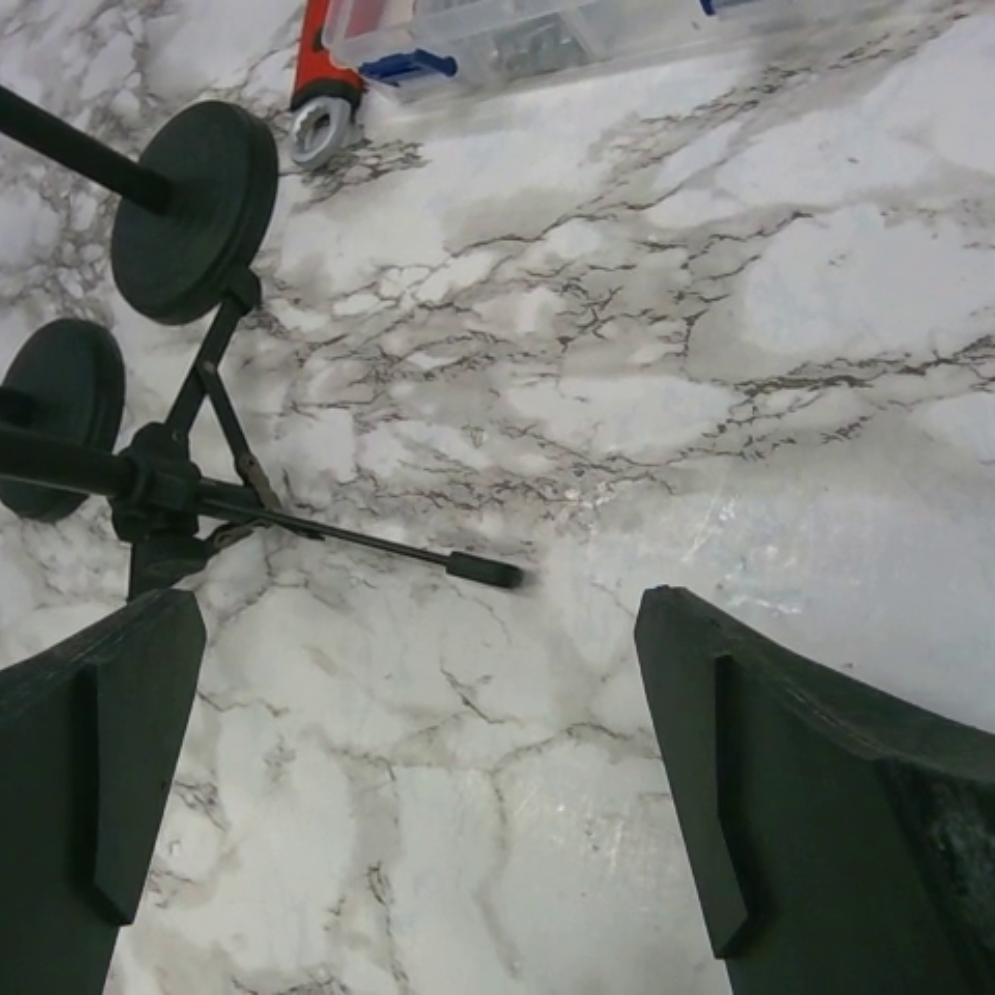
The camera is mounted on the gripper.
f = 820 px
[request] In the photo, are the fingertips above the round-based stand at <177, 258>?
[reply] No
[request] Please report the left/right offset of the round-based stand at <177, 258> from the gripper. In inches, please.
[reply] 4.7 inches left
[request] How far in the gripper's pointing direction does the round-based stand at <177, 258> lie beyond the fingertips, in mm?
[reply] About 246 millimetres
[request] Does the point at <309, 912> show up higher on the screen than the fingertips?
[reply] No
